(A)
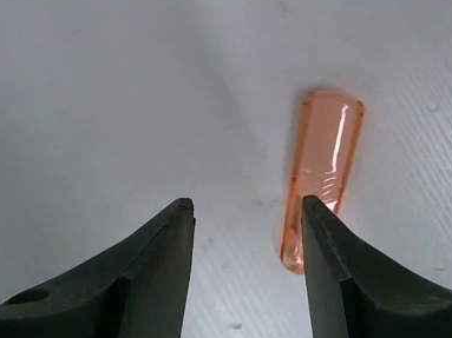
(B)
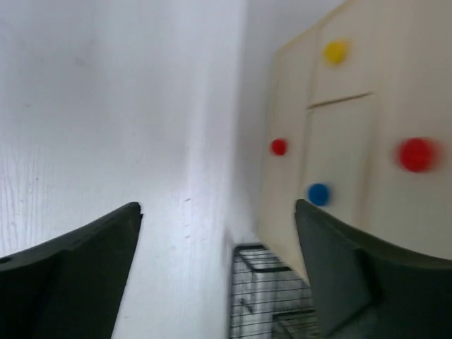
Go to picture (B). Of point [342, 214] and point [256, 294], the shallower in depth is point [342, 214].
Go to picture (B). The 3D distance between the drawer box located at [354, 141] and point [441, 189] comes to 6.8 centimetres.
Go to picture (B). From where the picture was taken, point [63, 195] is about 28.5 centimetres away.
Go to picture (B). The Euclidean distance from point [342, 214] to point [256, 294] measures 20.9 centimetres.
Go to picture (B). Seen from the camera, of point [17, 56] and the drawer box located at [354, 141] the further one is point [17, 56].
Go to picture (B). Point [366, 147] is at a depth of 18.5 centimetres.
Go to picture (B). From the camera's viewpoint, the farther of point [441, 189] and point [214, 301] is point [214, 301].
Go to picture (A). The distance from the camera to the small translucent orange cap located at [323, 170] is 20.0 centimetres.
